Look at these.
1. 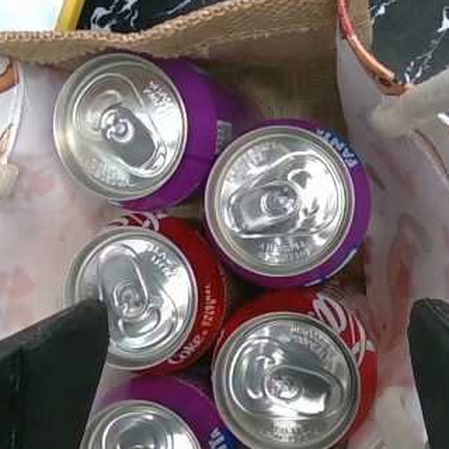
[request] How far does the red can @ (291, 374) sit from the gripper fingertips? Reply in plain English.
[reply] Measured from the fingertips, the red can @ (291, 374) is 5.8 centimetres away.
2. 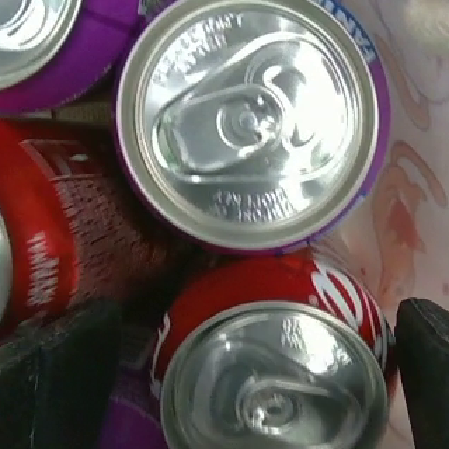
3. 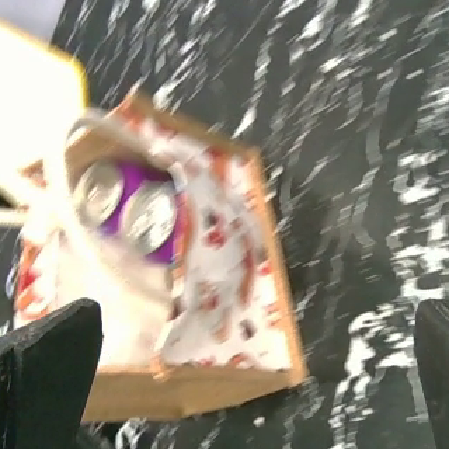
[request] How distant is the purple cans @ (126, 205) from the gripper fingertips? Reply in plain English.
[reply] The gap from the gripper tips to the purple cans @ (126, 205) is around 30.9 centimetres.
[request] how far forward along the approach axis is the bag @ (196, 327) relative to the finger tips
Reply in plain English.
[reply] The remaining forward travel before the fingers are even with the bag @ (196, 327) is 10.7 centimetres.
